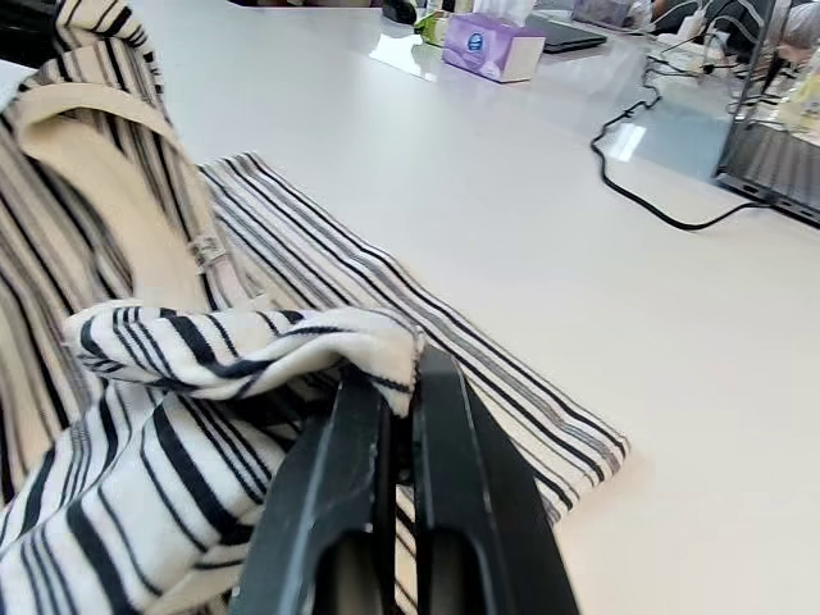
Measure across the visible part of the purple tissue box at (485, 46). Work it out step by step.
Physical span ≈ 15.1 cm
Opposite edges: (446, 35), (537, 62)
Apparent span = √((537 − 446)² + (62 − 35)²) = 95 px
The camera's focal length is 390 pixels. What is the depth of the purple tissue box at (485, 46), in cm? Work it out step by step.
Depth = focal length × physical span / apparent span = 390 × 15.1 / 95 = 62.0 cm
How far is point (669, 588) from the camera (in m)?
0.151
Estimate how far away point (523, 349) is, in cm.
22.7
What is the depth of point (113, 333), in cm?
8.6
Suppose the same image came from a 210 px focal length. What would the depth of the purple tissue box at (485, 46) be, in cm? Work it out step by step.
Depth = focal length × physical span / apparent span = 210 × 15.1 / 95 = 33.4 cm
